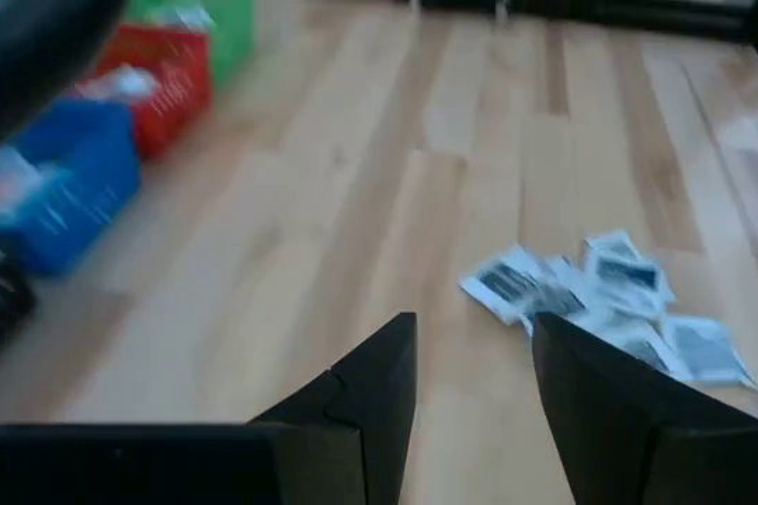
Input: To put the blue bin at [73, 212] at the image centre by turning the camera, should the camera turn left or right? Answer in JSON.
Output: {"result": "left"}
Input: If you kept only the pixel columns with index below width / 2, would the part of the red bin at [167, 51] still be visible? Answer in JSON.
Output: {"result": "yes"}
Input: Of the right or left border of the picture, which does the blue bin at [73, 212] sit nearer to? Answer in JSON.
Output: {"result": "left"}
